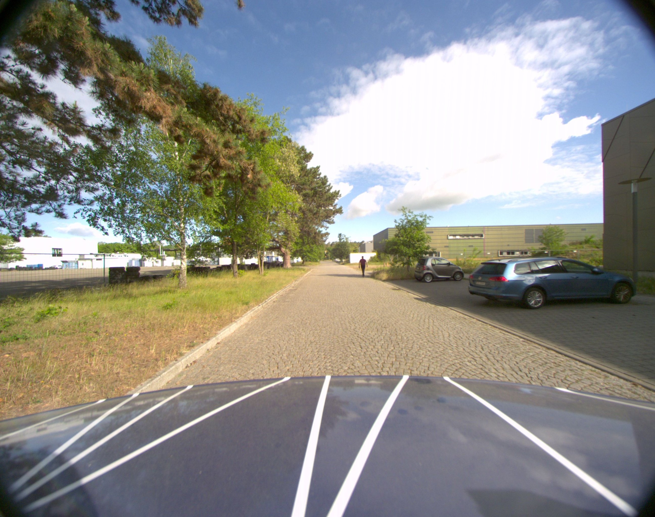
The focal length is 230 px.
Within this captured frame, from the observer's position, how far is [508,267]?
6850 millimetres

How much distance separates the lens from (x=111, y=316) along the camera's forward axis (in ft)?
19.4

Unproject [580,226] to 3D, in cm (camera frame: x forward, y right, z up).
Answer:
(6932, 7580, 1036)

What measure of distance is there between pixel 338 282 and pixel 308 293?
4.41 metres

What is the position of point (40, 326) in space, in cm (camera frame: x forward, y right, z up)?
(481, -603, -136)

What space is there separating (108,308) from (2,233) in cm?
497

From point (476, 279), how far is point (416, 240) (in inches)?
434

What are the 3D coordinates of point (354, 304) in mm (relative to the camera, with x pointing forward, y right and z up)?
(8363, 943, -1561)

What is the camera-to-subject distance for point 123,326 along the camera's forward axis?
472 centimetres

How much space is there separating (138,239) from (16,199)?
327 cm

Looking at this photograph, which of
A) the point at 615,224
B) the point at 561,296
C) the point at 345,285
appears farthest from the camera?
the point at 615,224

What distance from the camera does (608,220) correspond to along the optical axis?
605 inches

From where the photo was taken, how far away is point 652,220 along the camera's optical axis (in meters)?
13.3

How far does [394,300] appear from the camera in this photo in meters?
9.11

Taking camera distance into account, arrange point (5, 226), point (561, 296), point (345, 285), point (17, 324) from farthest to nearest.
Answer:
point (345, 285)
point (5, 226)
point (561, 296)
point (17, 324)

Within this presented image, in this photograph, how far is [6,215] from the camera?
22.7 ft

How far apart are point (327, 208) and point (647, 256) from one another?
900 inches

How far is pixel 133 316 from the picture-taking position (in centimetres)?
583

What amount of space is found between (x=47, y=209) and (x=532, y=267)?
47.0 ft

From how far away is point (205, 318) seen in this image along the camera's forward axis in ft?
18.4

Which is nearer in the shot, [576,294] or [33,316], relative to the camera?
[33,316]

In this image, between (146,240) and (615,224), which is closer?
(146,240)

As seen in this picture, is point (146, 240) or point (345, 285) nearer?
point (146, 240)
